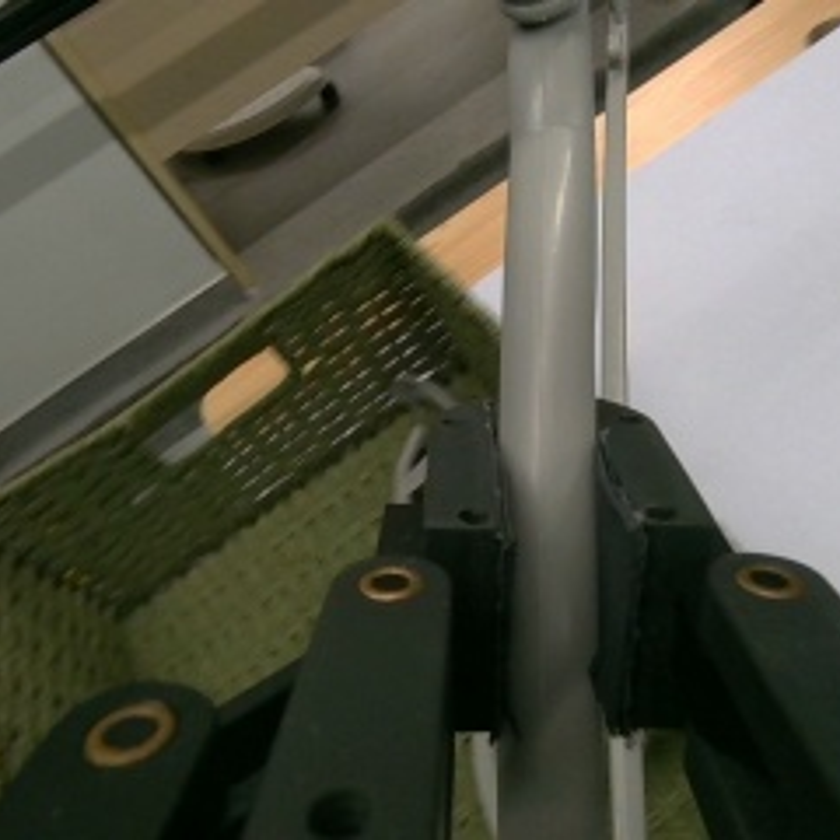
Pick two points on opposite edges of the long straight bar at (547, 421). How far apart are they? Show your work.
Actual size: about 1.2 cm
Opposite edges: (502, 421), (593, 421)
Apparent size = 593 - 502 = 91 px
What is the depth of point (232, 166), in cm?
187.2
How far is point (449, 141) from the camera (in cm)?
164.6
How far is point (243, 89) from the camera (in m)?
1.344
